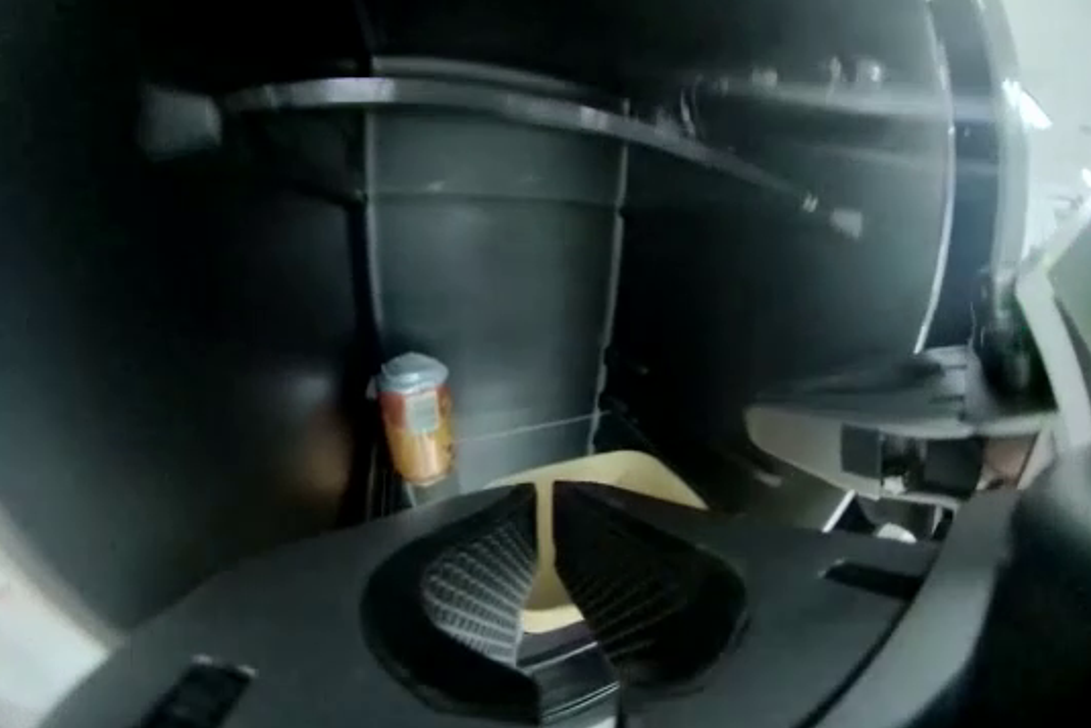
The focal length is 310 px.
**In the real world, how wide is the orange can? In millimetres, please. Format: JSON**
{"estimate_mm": 59}

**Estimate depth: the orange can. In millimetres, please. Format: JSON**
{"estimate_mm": 242}

